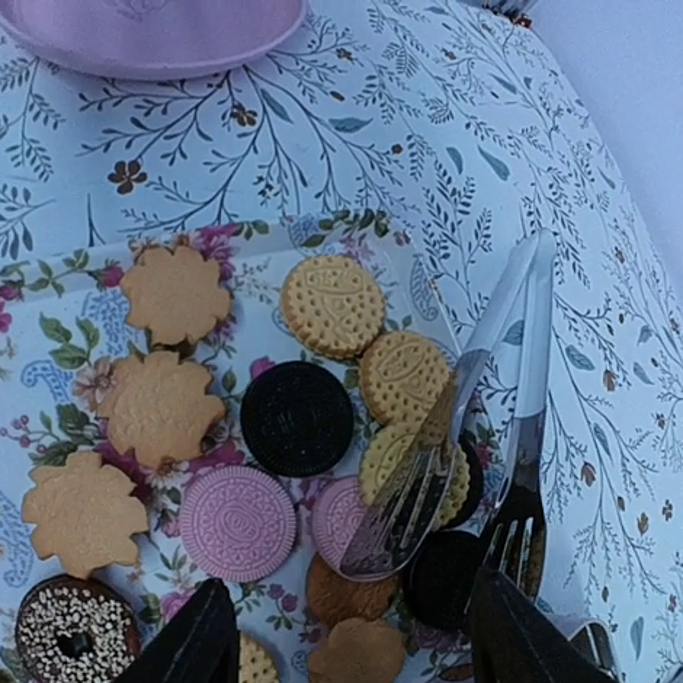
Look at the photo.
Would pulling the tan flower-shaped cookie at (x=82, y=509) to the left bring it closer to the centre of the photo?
no
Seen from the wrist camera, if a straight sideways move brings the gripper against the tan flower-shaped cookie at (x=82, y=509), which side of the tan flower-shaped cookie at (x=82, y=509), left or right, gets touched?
right
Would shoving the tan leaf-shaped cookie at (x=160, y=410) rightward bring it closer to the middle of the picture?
yes
